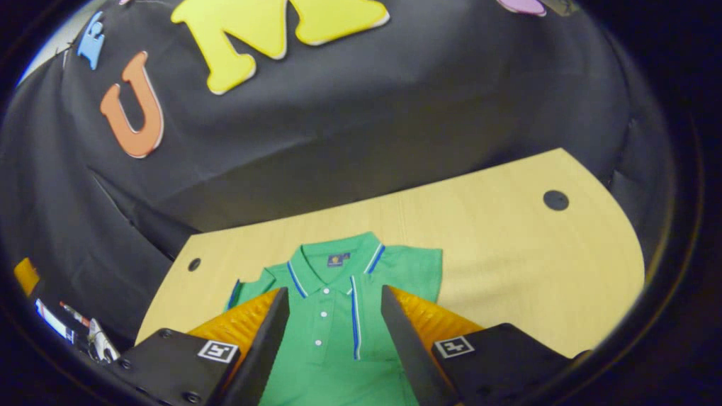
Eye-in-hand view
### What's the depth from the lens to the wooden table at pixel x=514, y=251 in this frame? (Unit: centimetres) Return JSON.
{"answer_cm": 28.2}

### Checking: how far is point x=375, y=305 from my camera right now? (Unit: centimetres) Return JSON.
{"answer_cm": 28.8}

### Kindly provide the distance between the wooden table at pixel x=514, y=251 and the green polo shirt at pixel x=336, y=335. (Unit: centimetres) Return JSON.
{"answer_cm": 28.9}

